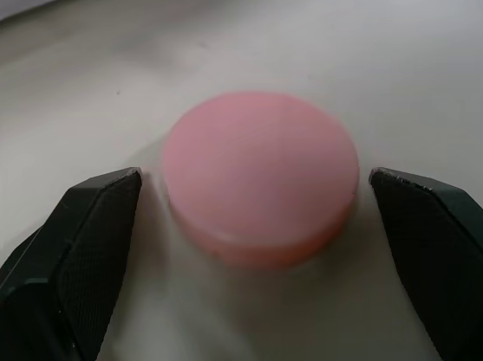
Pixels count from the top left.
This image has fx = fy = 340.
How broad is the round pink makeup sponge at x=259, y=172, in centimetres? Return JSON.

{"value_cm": 5}

